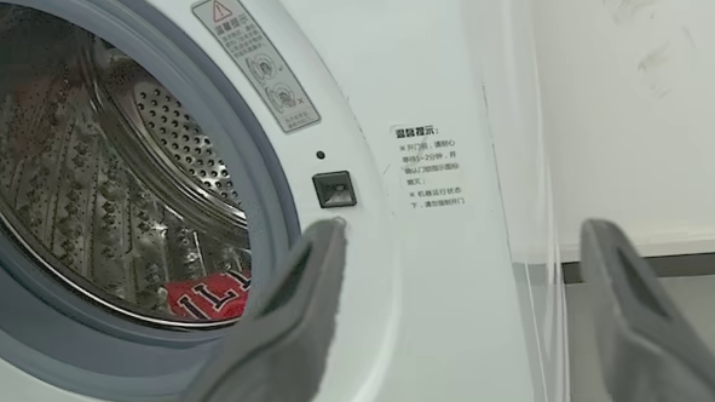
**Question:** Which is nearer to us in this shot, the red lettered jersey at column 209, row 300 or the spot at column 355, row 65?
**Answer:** the spot at column 355, row 65

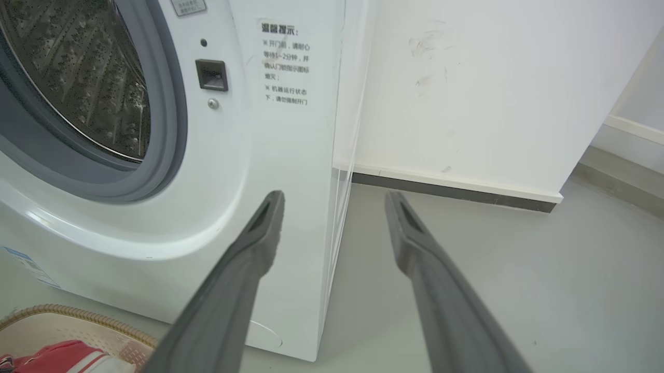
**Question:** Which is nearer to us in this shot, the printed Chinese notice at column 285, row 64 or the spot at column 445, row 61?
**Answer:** the printed Chinese notice at column 285, row 64

